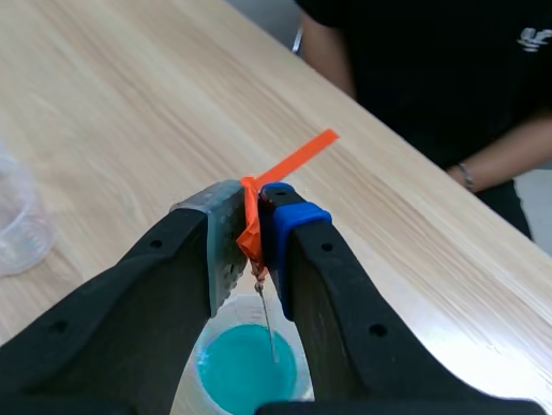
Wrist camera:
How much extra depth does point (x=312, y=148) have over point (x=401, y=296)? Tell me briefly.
Around 8.8 centimeters, I think.
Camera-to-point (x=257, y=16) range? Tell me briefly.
Close to 96.3 centimeters.
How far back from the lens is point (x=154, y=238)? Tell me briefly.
Close to 9.2 centimeters.
